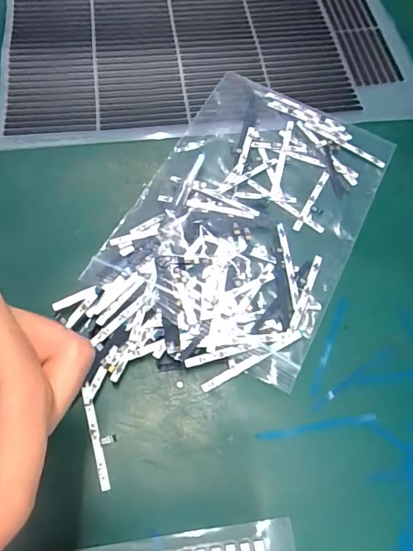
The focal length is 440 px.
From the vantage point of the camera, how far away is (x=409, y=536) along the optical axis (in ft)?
0.67

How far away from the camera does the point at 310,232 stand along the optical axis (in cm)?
27.4

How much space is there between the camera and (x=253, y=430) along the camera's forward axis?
0.727ft

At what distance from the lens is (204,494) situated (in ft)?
0.69

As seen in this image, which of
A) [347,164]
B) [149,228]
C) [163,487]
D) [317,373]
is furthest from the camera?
[347,164]

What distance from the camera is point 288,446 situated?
8.58 inches

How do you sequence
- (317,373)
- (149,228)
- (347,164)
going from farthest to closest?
(347,164)
(149,228)
(317,373)

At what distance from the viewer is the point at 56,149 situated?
0.947ft

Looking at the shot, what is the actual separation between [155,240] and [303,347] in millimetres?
102

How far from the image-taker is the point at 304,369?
232mm

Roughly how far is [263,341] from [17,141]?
204 millimetres

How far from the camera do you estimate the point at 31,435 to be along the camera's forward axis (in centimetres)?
12.6

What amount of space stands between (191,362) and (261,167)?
0.14 metres

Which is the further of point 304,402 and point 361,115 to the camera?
point 361,115

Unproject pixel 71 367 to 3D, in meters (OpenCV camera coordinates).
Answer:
(-0.048, 0.032, 0.154)

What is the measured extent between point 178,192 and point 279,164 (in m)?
0.07

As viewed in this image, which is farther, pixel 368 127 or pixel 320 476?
pixel 368 127

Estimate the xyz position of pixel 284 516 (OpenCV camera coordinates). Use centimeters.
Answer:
(3.6, 11.2, 20.6)

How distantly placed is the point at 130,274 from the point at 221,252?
5.3 centimetres

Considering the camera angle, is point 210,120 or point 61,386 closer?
point 61,386

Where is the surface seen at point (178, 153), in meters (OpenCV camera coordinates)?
(-0.018, -0.079, 0.283)

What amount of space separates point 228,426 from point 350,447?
0.200 feet

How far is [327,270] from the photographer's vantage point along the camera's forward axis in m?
0.26
